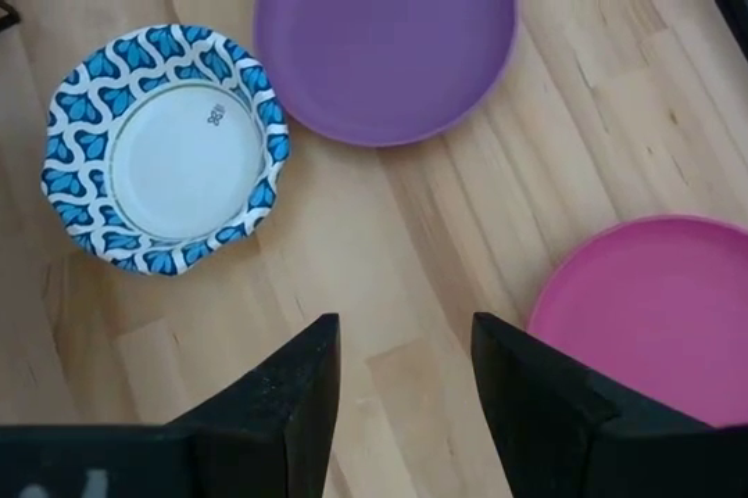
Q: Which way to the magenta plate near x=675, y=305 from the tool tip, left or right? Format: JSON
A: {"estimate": "right"}
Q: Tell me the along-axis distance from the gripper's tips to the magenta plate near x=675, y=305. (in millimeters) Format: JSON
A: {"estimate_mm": 183}
